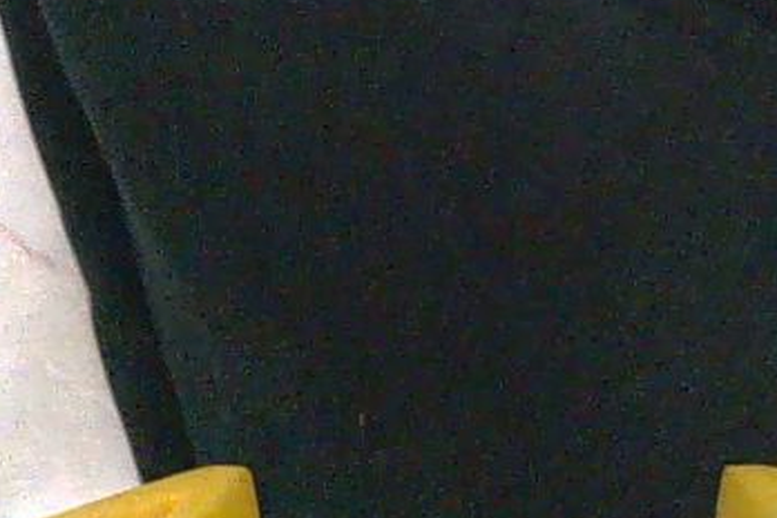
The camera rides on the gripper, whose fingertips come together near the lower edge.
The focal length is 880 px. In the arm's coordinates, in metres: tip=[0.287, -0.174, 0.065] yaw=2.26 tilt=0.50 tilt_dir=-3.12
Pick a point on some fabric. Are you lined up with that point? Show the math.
Fabric: pixel (599, 117)
Going straight down, the gripper lands at: (397, 396)
Error right in the picture ≈ 0.032 m
Error up in the picture ≈ 0.041 m
Picture right, in the arm's axes = (cos(yaw), sin(yaw)) = (cos(2.26), sin(2.26)) = (-0.636, 0.772)
Picture up, in the arm's axes = (-sin(yaw), cos(yaw)) = (-0.772, -0.636)
Move = error right × picture right + error up × picture up = 0.032 × (-0.636, 0.772) + 0.041 × (-0.772, -0.636) = (-0.052, -0.001) m
Target = tip + move = (0.287, -0.174) + (-0.052, -0.001) = (0.235, -0.175) m
Distance to move = √((-0.052)² + (-0.001)²) = 0.052 m
Lined up (within 0.02 m)? 0.052 ≥ 0.02, so no
